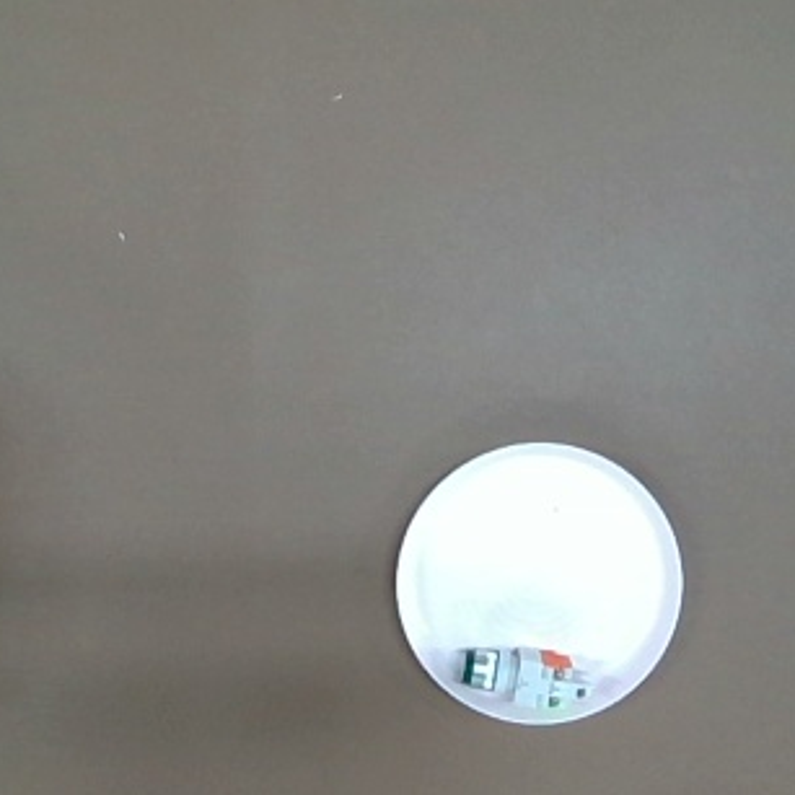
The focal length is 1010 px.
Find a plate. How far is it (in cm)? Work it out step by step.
Location: (542, 547)
Edges: (397, 583), (682, 583)
Span in pixels = 682 - 397 = 285 px
Actual span ≈ 18.6 cm
Depth = focal length × actual span / span in pixels = 1010 × 18.6 / 285 = 65.9 cm
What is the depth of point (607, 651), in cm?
66.7
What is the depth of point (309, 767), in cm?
68.7
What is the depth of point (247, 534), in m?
0.676
